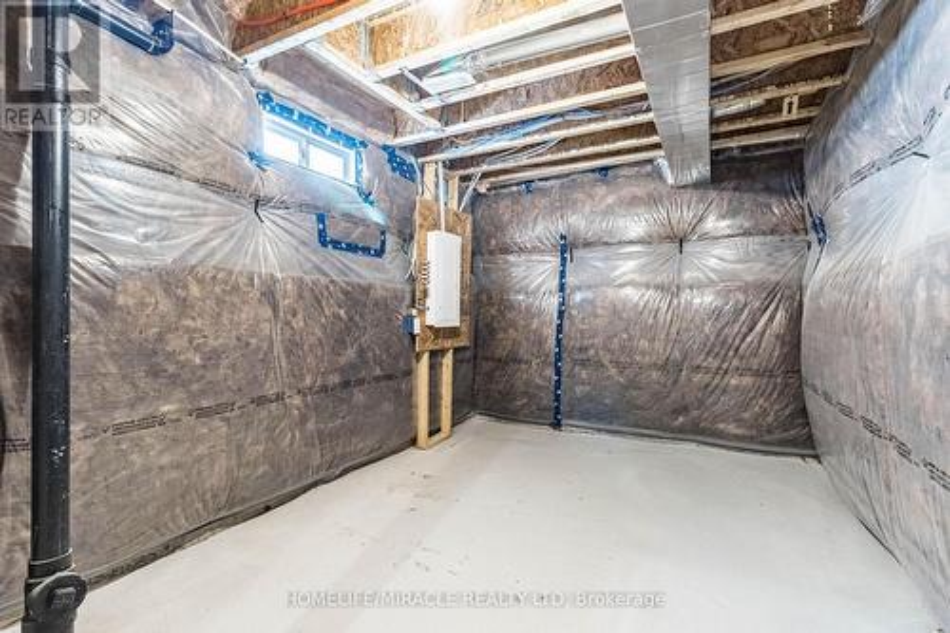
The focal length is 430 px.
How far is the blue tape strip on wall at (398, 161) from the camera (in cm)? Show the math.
Endpoints: (381, 149), (418, 171)
Physical span ≈ 31.8 cm
Span in the image = √((418 − 381)² + (171 − 149)²) = 43 px
Depth = focal length × physical span ÷ span in the image = 430 × 31.8 ÷ 43 = 318.0 cm
